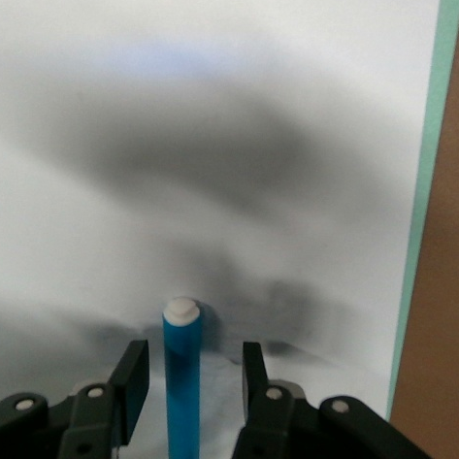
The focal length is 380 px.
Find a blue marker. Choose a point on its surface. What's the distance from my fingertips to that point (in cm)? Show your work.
Where the fingertips would meet: pixel (197, 364), depth ≈ 16.4 cm
Blue marker: pixel (181, 381), depth ≈ 16.0 cm
Forward = object depth − fingertip depth = 16.0 − 16.4 = -0.4 cm
Right of the fingertips ≈ -0.7 cm
Down from the fingertips ≈ 0.6 cm
Distance = √(forward² + right² + down²) = √((-0.4)² + (-0.7)² + 0.6²) = 1.0 cm
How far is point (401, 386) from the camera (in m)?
0.178
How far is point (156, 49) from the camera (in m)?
0.132
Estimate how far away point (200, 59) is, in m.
0.133
